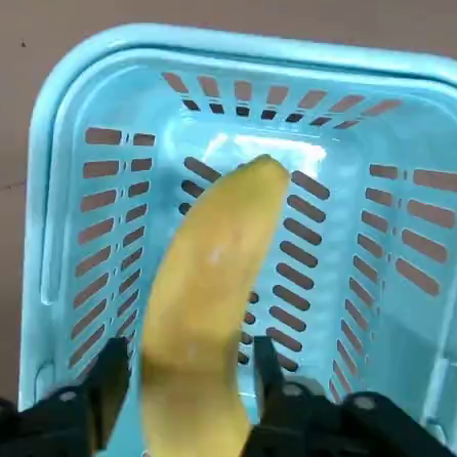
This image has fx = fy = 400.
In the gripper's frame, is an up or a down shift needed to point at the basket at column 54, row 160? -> For pointing at the basket at column 54, row 160, the required vertical shift in the gripper's own frame is up.
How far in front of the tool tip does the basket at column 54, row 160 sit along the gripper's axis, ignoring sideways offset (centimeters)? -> Ignoring sideways offset, the basket at column 54, row 160 is ahead of the fingertips along the gripper's axis by 1.7cm.
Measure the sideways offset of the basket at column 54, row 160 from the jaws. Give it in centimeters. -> Compared with the fingertips, the basket at column 54, row 160 sits off to the side by 5.8cm to the left.
